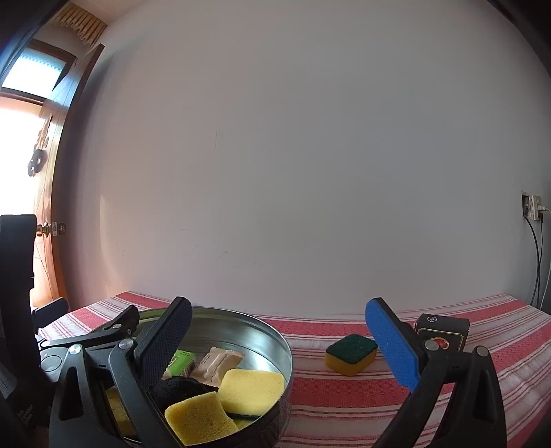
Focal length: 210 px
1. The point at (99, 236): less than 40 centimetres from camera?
no
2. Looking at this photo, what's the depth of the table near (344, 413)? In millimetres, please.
155 millimetres
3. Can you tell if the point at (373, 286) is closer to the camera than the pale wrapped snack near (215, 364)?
no
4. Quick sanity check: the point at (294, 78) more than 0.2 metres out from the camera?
yes
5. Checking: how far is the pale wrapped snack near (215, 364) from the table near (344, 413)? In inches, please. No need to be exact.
6 inches
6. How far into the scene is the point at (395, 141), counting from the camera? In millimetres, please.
372 millimetres
